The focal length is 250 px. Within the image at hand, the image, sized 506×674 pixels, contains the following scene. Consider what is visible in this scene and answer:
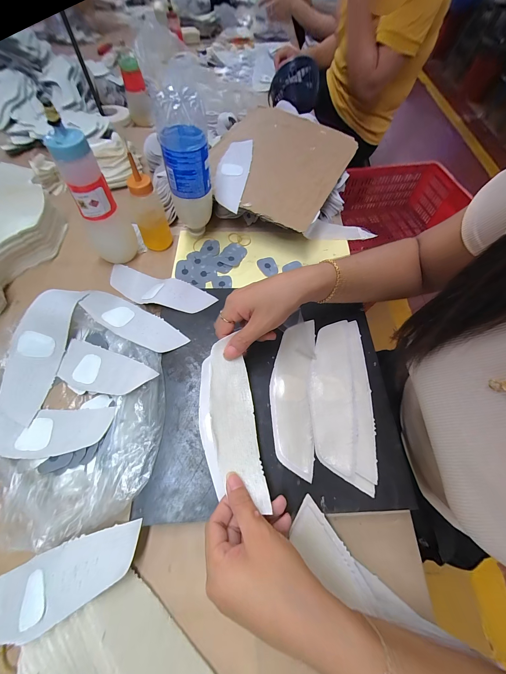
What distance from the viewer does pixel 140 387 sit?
0.304m

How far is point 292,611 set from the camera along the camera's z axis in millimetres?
162

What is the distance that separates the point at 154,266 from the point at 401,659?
51.4 centimetres

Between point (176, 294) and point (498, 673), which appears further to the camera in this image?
point (176, 294)

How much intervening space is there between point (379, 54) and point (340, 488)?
40.82 inches

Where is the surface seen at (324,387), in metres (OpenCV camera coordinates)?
(0.090, 0.065, 0.323)

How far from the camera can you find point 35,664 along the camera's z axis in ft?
0.666

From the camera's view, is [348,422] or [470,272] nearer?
[470,272]

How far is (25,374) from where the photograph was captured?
1.061 feet

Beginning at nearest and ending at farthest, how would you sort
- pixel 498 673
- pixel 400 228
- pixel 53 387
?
pixel 498 673 < pixel 53 387 < pixel 400 228

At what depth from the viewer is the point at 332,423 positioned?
299 mm

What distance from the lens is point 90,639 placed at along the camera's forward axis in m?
0.206

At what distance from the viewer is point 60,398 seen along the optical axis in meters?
0.330

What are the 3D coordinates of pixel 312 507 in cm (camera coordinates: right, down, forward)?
(6.3, 18.0, 26.8)

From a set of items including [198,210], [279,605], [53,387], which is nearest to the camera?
[279,605]

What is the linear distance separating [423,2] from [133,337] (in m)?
1.074

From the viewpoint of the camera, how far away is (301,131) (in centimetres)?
52.9

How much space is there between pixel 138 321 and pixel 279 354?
0.660 feet

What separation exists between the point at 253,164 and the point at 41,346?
0.451 metres

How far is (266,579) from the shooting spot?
0.174m

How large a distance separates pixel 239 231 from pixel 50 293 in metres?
0.321

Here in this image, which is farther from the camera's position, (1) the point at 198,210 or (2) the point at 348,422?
(1) the point at 198,210

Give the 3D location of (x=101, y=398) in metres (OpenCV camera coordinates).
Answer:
(-0.198, 0.081, 0.329)
